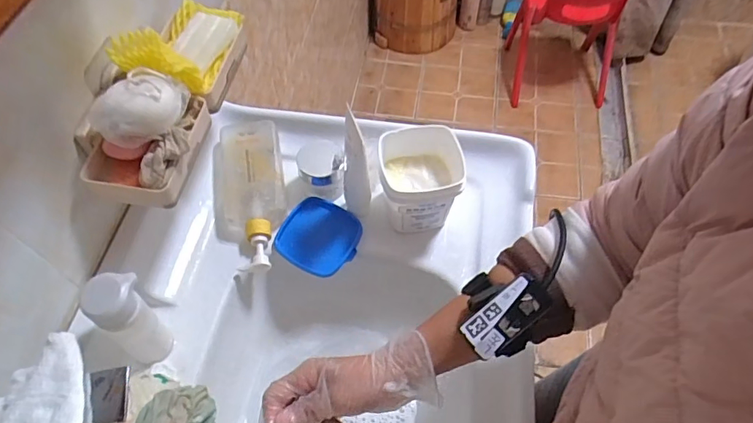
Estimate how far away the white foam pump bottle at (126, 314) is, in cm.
48.1
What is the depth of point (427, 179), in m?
0.541
